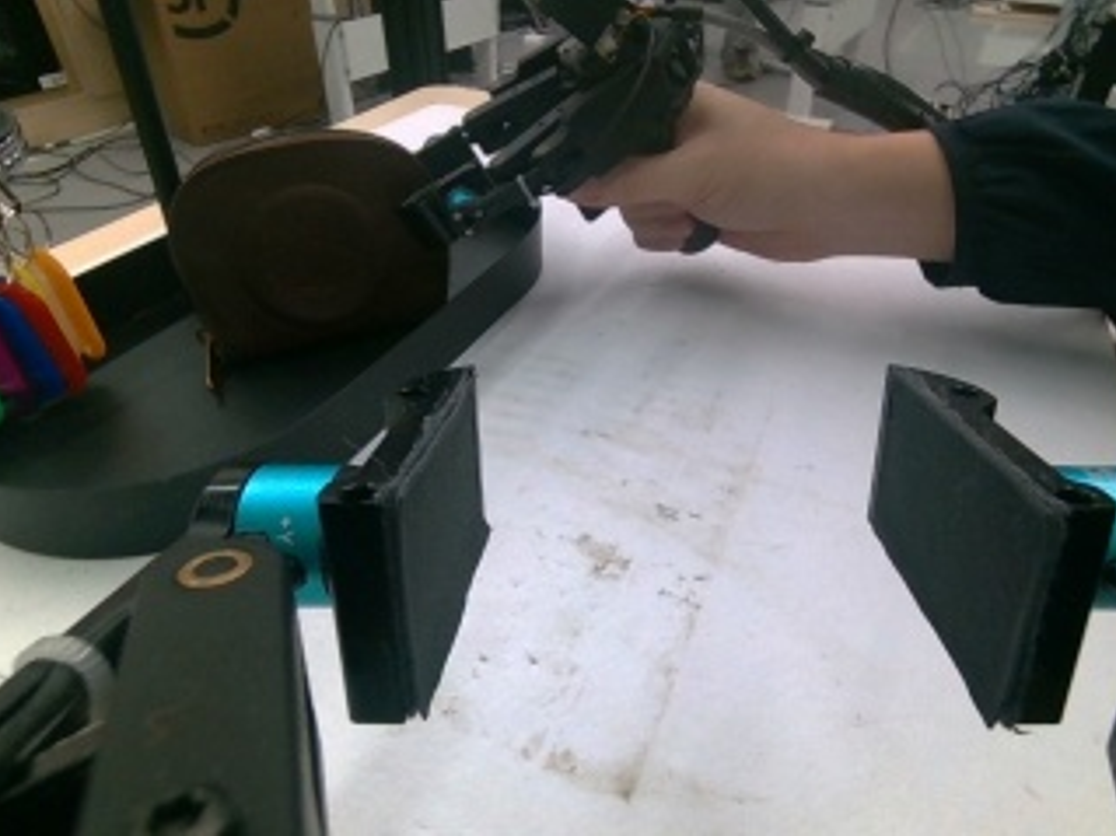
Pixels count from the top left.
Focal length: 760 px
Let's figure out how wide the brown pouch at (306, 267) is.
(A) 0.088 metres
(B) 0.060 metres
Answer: (A) 0.088 metres
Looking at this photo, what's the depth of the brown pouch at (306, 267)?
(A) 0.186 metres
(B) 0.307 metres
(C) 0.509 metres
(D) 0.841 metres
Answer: (B) 0.307 metres
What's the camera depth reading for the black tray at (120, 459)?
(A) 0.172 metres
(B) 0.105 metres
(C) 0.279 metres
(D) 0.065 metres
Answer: (C) 0.279 metres
